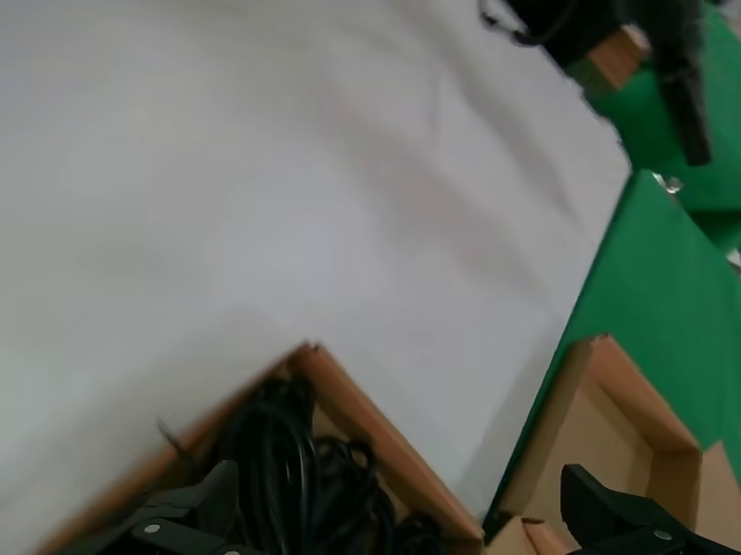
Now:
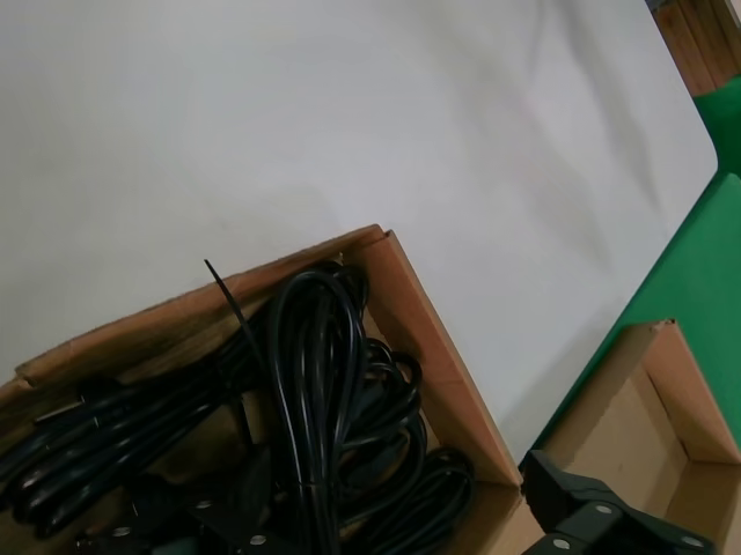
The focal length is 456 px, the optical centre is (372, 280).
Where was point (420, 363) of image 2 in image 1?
[372, 447]
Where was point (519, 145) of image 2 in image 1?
[434, 208]
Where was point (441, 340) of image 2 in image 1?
[383, 428]
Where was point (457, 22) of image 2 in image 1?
[356, 114]
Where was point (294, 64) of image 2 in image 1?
[211, 203]
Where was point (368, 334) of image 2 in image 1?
[322, 432]
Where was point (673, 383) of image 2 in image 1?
[622, 387]
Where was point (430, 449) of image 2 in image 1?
[400, 519]
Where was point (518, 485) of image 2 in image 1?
[480, 537]
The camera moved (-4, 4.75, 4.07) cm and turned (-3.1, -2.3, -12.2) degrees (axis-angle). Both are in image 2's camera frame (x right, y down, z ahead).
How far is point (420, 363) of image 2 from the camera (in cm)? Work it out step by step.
Match in image 1: (372, 447)
Lens distortion: small
With the camera's turn undone = (372, 447) rotated by (3.1, 2.3, 12.2) degrees = (358, 418)
Parallax in x = 358 − 420 = -62 px
Pixels from centre = 358 − 372 = -14 px
Depth = (focal length × move right − pixels from centre × move ahead) ÷ parallax = (456 × (-4) − (-14) × 4.07) ÷ (-62) = (-1824 − (-56.98)) ÷ (-62) = -1767.02 ÷ (-62) = 28.5 cm
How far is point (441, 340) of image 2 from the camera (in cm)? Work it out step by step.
Match in image 1: (383, 428)
Lens distortion: small
With the camera's turn undone = (383, 428) rotated by (3.1, 2.3, 12.2) degrees = (372, 402)
Parallax in x = 372 − 441 = -69 px
Pixels from centre = 372 − 372 = 0 px
Depth = (focal length × move right − pixels from centre × move ahead) ÷ parallax = (456 × (-4) − 0 × 4.07) ÷ (-69) = (-1824 − 0) ÷ (-69) = -1824 ÷ (-69) = 26.4 cm
